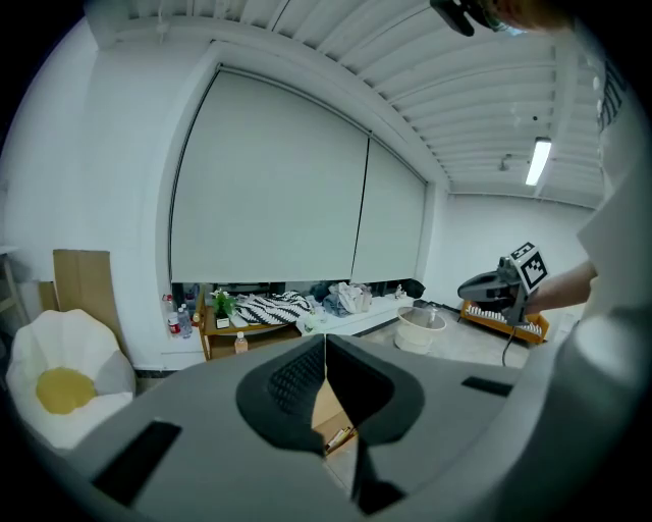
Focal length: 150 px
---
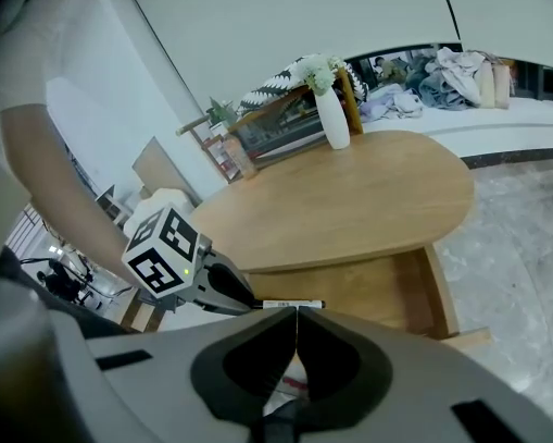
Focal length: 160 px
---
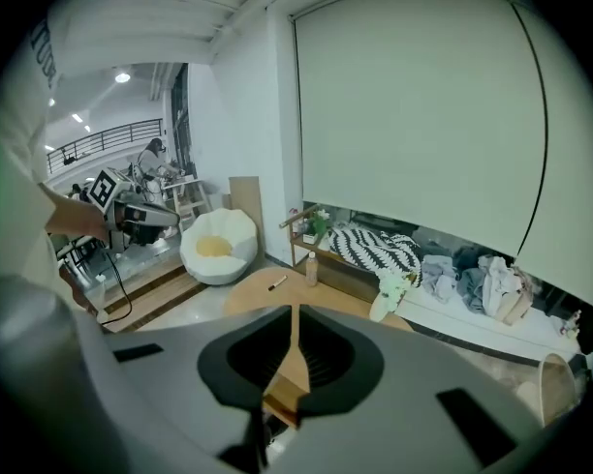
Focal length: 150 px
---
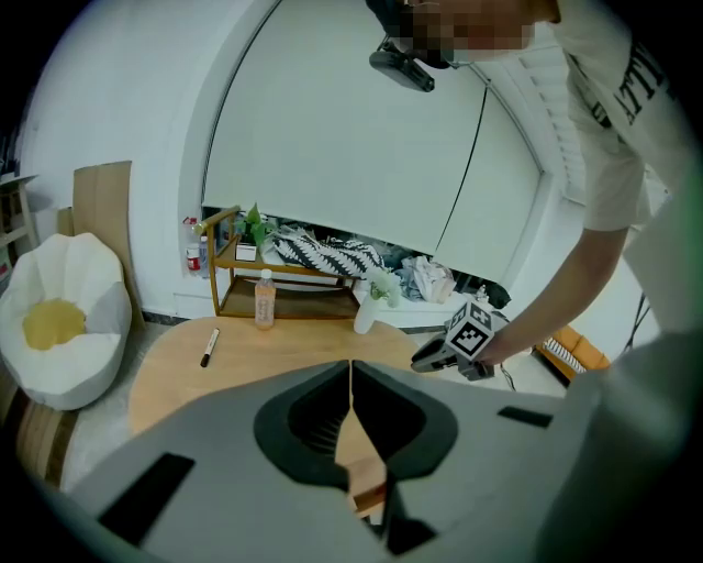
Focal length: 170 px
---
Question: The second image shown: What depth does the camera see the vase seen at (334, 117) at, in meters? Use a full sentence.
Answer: The distance from the camera to the vase seen at (334, 117) comes out to 0.43 meters.

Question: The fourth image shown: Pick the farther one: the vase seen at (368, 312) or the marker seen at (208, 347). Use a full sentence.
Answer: Of the vase seen at (368, 312) and the marker seen at (208, 347), the one sitting further away is the vase.

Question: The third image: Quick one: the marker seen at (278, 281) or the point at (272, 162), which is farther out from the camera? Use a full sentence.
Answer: Checking the point at (272, 162) against the marker seen at (278, 281), the farther from the camera turns out to be the point at (272, 162).

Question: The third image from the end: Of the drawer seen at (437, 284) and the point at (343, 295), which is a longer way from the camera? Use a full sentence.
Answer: When the drawer seen at (437, 284) and the point at (343, 295) are compared by camera distance, the farther is the point at (343, 295).

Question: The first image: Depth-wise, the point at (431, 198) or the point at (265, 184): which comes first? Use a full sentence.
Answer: From the camera's viewpoint, the closer of the point at (431, 198) and the point at (265, 184) is the point at (265, 184).

